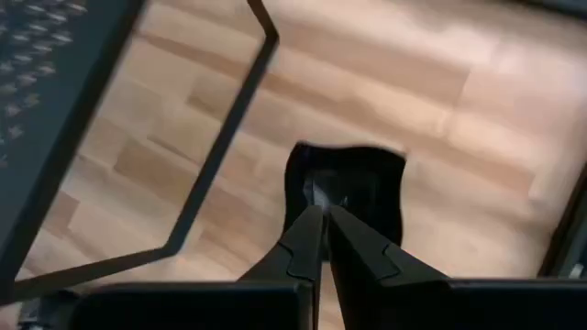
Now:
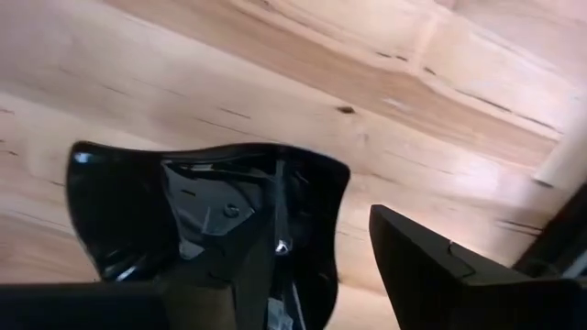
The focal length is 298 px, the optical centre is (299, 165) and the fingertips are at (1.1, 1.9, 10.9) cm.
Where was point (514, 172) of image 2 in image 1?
[514, 193]
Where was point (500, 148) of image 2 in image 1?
[499, 177]
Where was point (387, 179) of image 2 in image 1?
[437, 191]
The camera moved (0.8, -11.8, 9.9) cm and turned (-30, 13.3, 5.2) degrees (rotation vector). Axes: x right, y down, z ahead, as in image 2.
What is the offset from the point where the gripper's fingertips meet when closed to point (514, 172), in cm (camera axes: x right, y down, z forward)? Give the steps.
Match in image 1: (514, 193)
Lens distortion: small
Without the rotation = (514, 193) rotated by (30, -13.3, -5.2) degrees = (432, 18)
Shift in y = 18 - 172 = -154 px
Pixels from centre = 18 - 165 = -147 px
Depth = (focal length * move down - pixels from centre * move ahead) / shift = (298 * (-11.8) - (-147) * 9.9) / (-154) = (-3516.4 - (-1455.3)) / (-154) = -2061.1 / (-154) = 13.4 cm
Right of the camera = (x - centre x) * depth / focal length = (514 - 299) * 13.4 / 298 = 9.7 cm
Down from the camera = (y - centre y) * depth / focal length = (172 - 165) * 13.4 / 298 = 0.3 cm
Offset = (right, down, depth) - fingertips = (9.7, 0.3, 13.4) - (1.1, 1.9, 10.9) = (8.6, -1.6, 2.5) cm
Would the fingertips close on that exact spot? no
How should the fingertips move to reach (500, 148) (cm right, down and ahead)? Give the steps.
Match in image 1: (499, 177)
Lens distortion: small
Without the rotation = (499, 177) rotated by (30, -13.3, -5.2) degrees = (422, 1)
Shift in y = 1 - 148 = -147 px
Pixels from centre = 1 - 165 = -164 px
Depth = (focal length * move down - pixels from centre * move ahead) / shift = (298 * (-11.8) - (-164) * 9.9) / (-147) = (-3516.4 - (-1623.6)) / (-147) = -1892.8 / (-147) = 12.9 cm
Right of the camera = (x - centre x) * depth / focal length = (500 - 299) * 12.9 / 298 = 8.7 cm
Down from the camera = (y - centre y) * depth / focal length = (148 - 165) * 12.9 / 298 = -0.7 cm
Offset = (right, down, depth) - fingertips = (8.7, -0.7, 12.9) - (1.1, 1.9, 10.9) = (7.6, -2.6, 2.0) cm
Would the fingertips close on that exact spot? no
